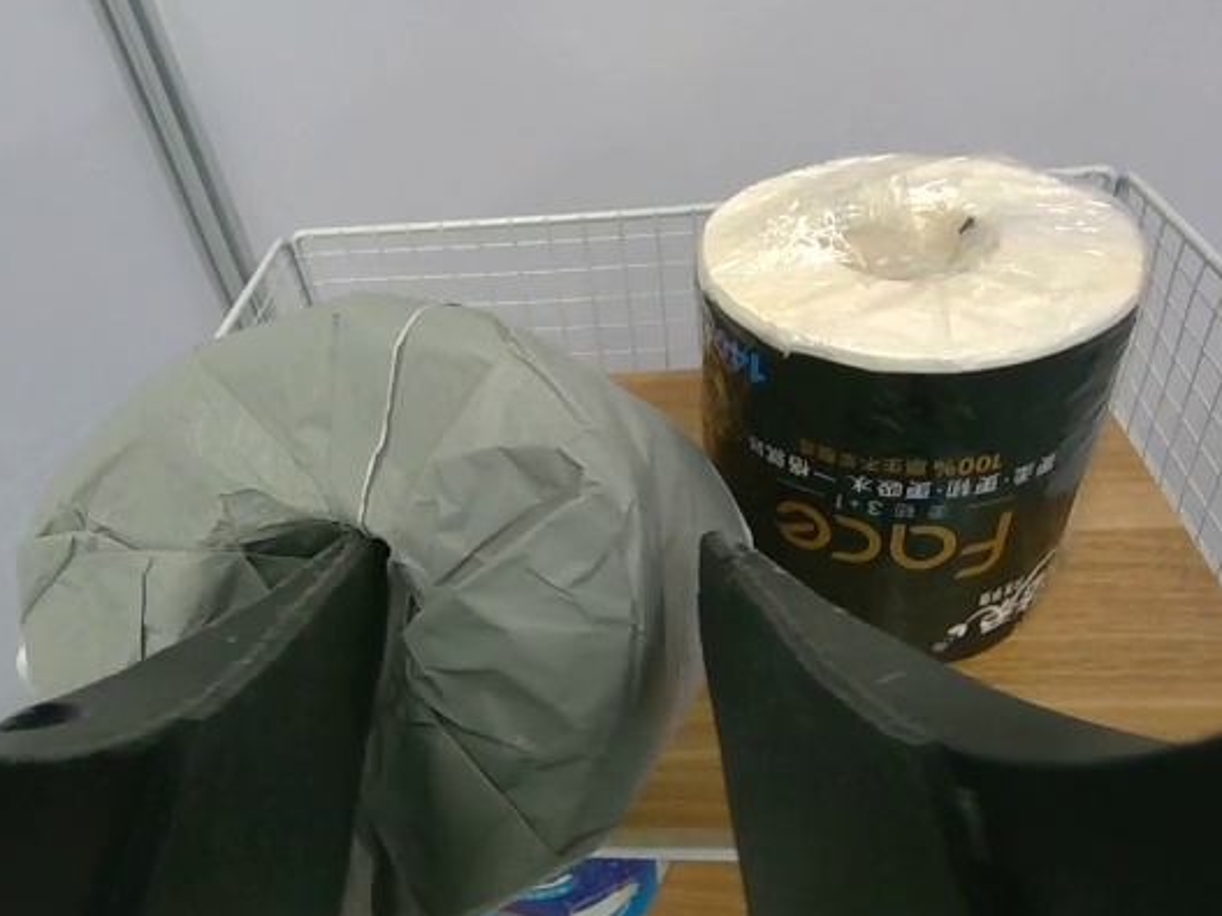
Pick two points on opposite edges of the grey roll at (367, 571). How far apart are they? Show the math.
Actual size: about 10.5 cm
Edges: (148, 381), (630, 799)
Size in pixels = sqrt((630 - 148)^2 + (799 - 381)^2) = 638 px
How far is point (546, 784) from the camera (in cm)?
13.1
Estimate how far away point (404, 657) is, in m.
0.133
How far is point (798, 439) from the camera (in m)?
0.212
